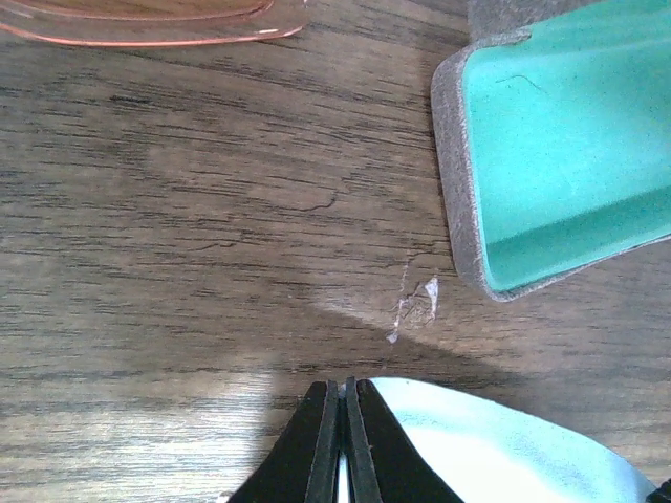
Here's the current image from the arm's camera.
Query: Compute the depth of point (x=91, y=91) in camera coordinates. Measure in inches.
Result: 3.6 in
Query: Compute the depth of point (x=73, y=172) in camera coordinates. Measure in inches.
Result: 3.6 in
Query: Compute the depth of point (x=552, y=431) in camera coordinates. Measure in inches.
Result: 5.1 in
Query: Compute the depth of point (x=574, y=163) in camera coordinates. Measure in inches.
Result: 5.0 in
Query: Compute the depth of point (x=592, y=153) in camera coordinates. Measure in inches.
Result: 5.1 in
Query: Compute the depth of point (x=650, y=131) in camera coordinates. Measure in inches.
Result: 5.3 in
